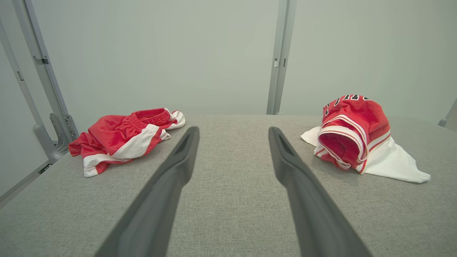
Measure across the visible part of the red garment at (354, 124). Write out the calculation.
Actual span: about 14.0 cm
Endpoints: (335, 165), (367, 98)
Span in the image = sqrt((367 - 335)^2 + (165 - 98)^2) = 74 px
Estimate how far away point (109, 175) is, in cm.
29.5
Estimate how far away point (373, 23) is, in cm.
71.3
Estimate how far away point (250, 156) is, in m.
0.340
